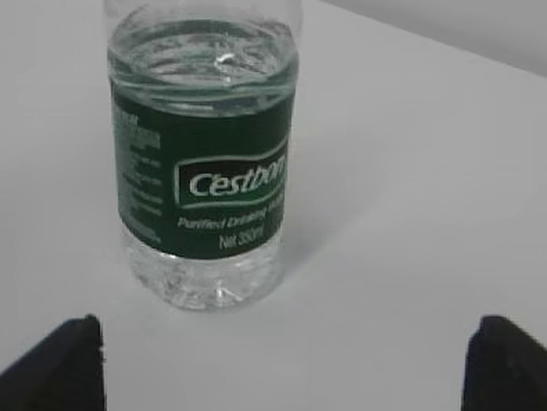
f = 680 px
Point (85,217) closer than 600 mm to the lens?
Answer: yes
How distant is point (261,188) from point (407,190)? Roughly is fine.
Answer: 113 mm
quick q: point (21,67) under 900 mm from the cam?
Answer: yes
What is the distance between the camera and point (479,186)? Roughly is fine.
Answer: 315 mm
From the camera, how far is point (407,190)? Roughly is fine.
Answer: 310 mm
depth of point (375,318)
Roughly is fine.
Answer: 244 mm
